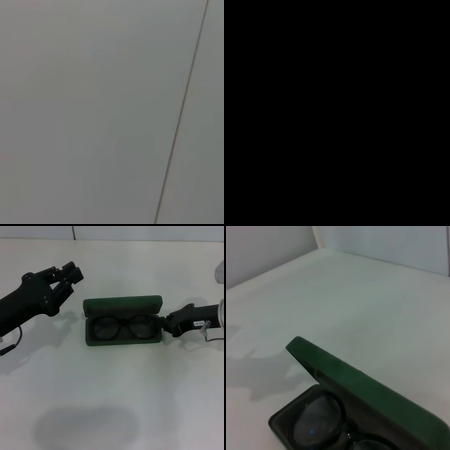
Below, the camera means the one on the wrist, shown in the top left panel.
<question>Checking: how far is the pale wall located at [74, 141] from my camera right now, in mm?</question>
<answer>Approximately 515 mm.</answer>
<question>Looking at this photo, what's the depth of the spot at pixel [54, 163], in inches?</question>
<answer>Approximately 19.6 in.</answer>
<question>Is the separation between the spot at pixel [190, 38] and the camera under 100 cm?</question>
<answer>Yes.</answer>
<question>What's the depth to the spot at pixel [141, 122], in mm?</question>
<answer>Approximately 589 mm.</answer>
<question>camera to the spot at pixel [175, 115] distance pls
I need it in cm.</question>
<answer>Approximately 63.6 cm.</answer>
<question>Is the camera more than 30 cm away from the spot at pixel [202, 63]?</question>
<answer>Yes.</answer>
